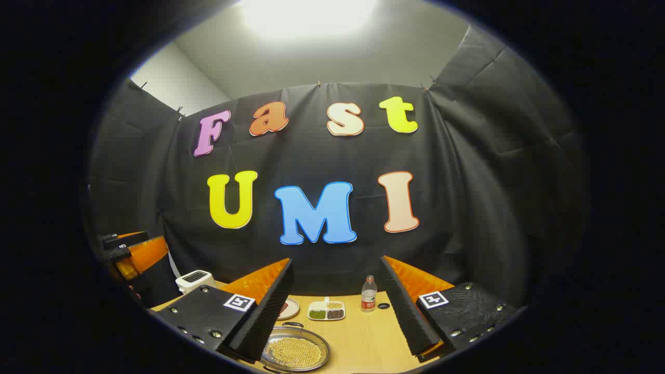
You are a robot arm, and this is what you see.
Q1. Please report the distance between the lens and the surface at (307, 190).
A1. 71.0 centimeters

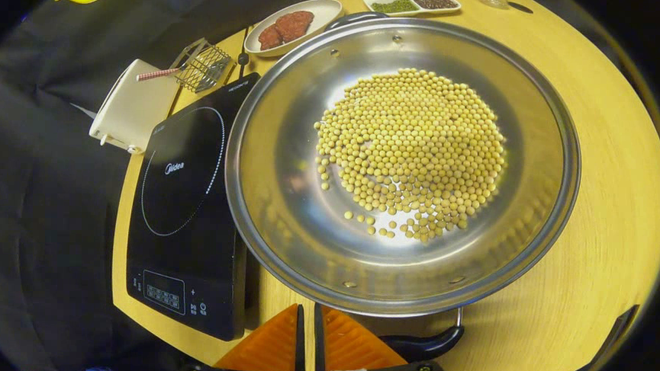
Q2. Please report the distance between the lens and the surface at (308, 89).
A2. 23.4 centimeters

